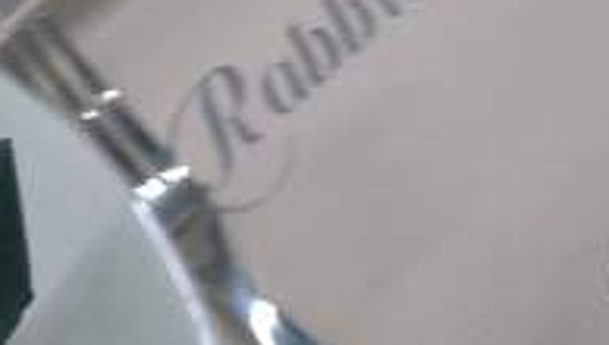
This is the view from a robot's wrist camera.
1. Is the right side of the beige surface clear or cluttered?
The right side of the beige surface is clear.
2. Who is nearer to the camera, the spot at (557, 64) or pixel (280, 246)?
pixel (280, 246)
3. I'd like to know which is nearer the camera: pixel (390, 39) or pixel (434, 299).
pixel (434, 299)
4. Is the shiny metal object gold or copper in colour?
Silver
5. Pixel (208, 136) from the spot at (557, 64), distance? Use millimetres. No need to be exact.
91
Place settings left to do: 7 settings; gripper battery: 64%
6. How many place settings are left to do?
There are 7 place settings left to do.
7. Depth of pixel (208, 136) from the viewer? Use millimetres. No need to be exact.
161
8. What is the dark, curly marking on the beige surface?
cursive lettering
